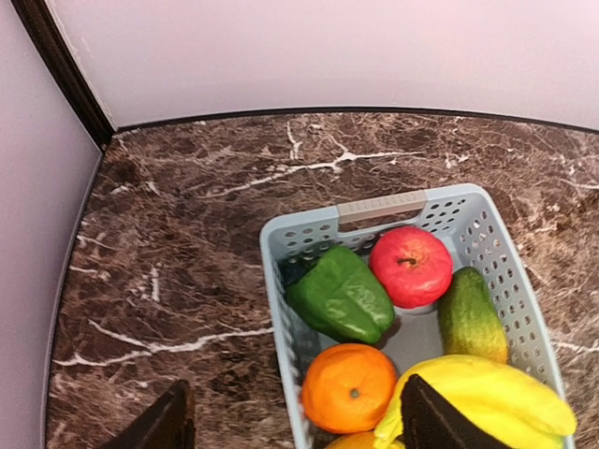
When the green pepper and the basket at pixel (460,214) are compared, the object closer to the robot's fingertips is the green pepper.
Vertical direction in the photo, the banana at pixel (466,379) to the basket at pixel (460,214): up.
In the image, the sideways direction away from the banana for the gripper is left.
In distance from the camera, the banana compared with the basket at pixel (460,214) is closer.
